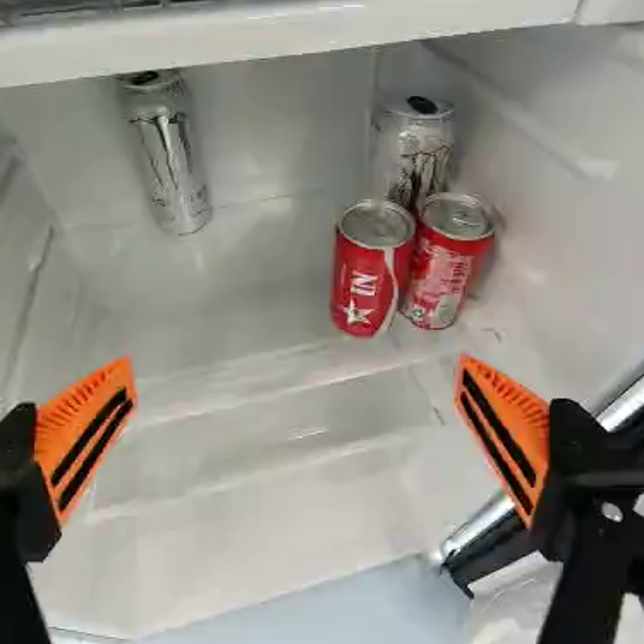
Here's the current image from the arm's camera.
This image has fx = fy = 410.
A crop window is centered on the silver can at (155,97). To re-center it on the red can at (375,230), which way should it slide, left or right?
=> Right.
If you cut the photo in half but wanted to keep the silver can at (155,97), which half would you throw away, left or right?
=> Right.
